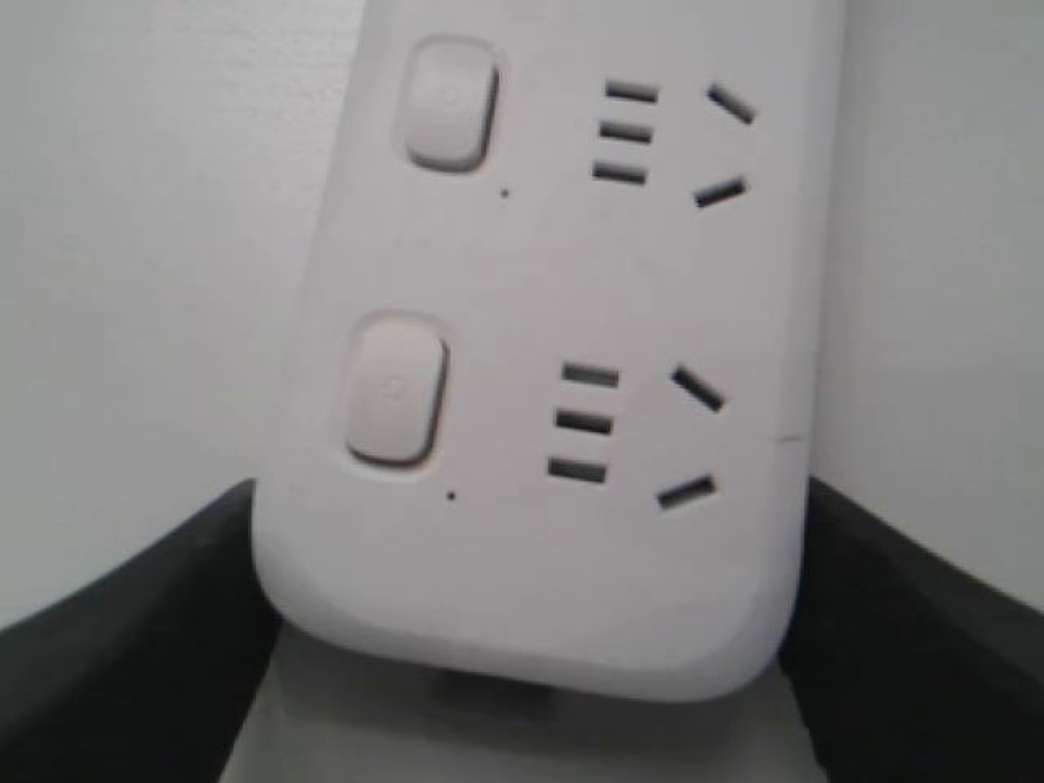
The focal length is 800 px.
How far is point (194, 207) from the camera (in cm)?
13.8
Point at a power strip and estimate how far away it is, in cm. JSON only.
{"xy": [534, 473], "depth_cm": 9.4}
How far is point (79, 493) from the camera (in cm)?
12.8
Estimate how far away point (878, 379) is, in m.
0.136
